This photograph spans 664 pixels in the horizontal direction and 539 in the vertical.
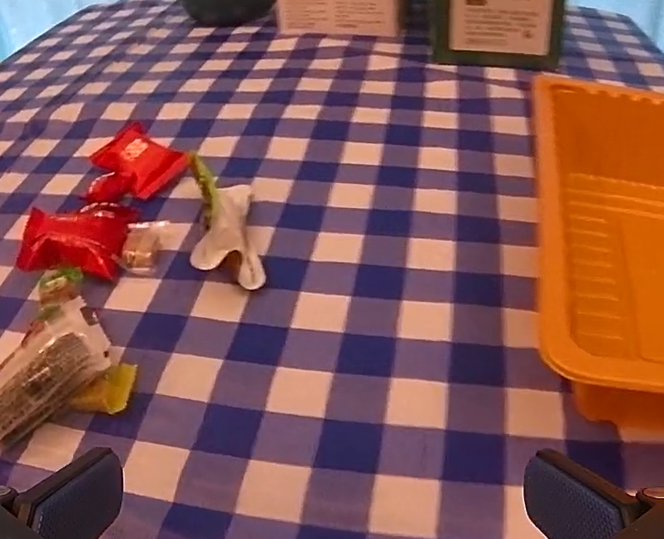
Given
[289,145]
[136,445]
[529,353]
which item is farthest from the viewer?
[289,145]

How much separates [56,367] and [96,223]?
0.399 ft

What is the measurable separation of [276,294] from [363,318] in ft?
0.17

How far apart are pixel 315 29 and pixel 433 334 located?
0.46m

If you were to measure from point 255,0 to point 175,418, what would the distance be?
1.855 ft

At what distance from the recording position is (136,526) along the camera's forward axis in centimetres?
24.0

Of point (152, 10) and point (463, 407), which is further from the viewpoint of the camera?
point (152, 10)

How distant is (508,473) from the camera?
0.25 meters

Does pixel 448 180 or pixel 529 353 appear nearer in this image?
pixel 529 353

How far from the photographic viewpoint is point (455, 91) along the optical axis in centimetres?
52.2

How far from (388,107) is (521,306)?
240 mm

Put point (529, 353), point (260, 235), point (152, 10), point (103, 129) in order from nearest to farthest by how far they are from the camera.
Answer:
point (529, 353) → point (260, 235) → point (103, 129) → point (152, 10)

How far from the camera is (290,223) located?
0.40 metres

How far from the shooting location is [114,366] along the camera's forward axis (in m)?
0.30

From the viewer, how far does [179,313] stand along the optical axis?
1.111 ft

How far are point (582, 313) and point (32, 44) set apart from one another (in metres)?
0.75

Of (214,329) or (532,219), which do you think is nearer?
(214,329)

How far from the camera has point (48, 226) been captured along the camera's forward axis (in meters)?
0.36

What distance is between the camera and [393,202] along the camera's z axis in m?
0.41

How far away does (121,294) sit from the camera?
352mm

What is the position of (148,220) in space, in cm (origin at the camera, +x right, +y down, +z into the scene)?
(-12.2, -3.3, 40.4)

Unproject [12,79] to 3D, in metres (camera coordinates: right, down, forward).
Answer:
(-0.368, -0.225, 0.632)

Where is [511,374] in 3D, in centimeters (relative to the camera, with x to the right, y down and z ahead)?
(8.8, 5.1, 29.5)
